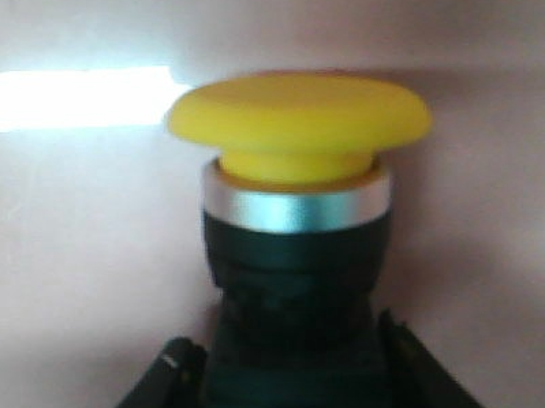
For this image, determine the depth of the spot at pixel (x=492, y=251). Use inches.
5.1 in
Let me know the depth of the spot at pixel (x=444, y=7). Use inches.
4.8 in
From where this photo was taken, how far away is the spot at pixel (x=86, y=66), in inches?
4.9 in
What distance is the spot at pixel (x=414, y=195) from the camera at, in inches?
5.1 in
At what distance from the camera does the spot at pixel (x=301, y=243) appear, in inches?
3.7 in
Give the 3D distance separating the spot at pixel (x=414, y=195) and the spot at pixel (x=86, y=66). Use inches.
2.6 in
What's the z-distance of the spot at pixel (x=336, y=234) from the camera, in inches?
3.7 in
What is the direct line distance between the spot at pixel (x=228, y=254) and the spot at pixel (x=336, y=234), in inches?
0.6 in
